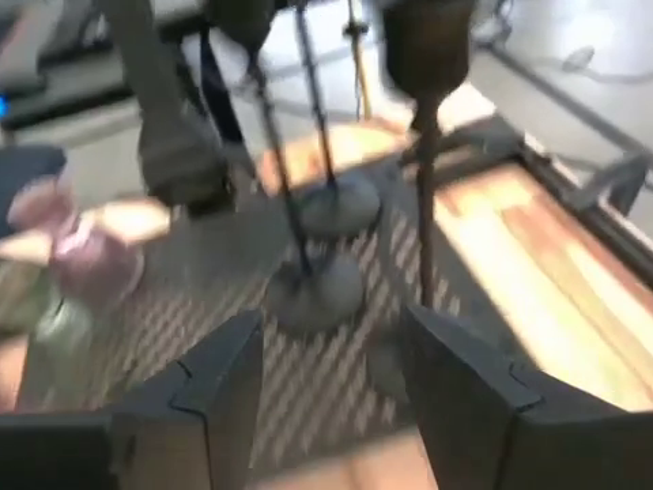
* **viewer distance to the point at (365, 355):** 270 millimetres
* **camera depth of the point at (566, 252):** 458 millimetres
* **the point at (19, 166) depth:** 1480 millimetres
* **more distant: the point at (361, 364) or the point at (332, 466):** the point at (361, 364)
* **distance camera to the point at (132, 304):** 320 millimetres
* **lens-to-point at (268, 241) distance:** 343 millimetres
